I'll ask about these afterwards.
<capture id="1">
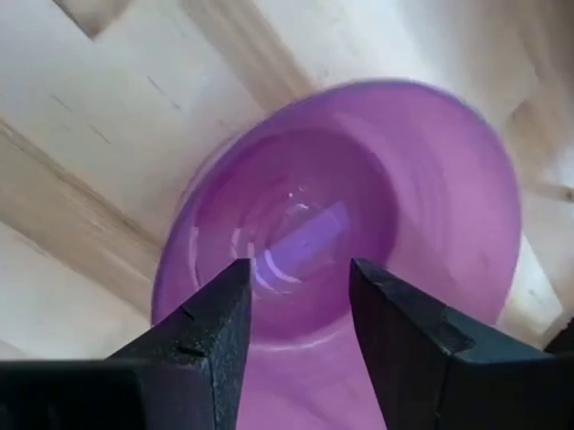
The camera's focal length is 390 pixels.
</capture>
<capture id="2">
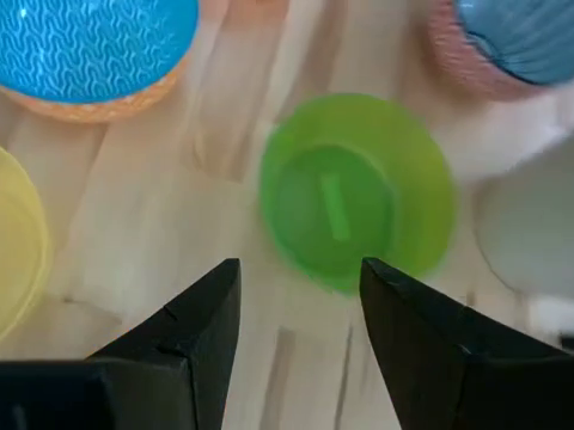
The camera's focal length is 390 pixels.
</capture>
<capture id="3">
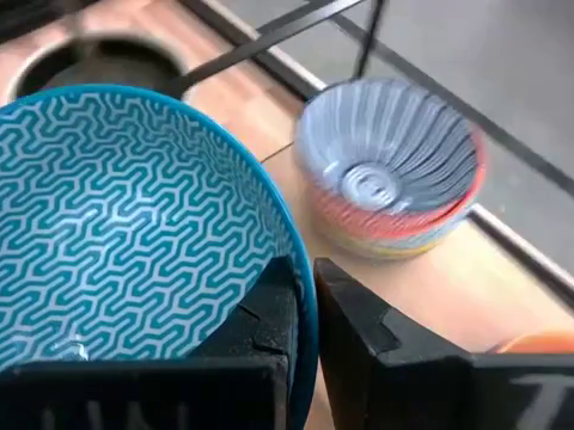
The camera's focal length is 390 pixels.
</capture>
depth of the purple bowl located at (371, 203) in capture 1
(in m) 0.166
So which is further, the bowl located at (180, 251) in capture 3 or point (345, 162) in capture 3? point (345, 162) in capture 3
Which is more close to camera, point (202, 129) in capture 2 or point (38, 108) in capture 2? point (38, 108) in capture 2
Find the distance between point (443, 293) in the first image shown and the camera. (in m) 0.202
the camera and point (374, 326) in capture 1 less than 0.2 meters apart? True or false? true
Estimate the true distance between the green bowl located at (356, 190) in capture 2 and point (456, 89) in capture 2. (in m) 0.132
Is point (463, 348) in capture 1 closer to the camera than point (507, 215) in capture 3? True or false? true
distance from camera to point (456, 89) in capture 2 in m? 0.316
